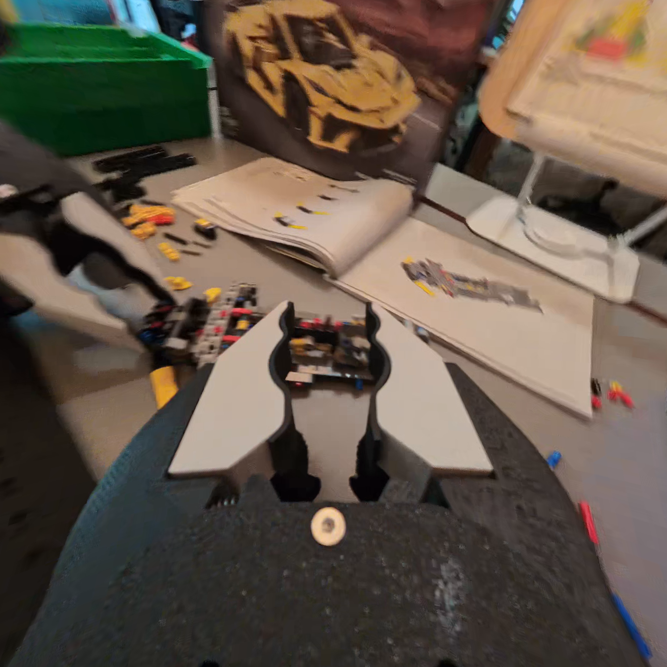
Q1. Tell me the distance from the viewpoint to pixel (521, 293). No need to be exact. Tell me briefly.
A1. I'd say 0.33 meters.

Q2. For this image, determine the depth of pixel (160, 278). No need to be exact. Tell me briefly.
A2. I'd estimate 0.22 meters.

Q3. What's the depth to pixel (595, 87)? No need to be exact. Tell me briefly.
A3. Approximately 0.28 meters.

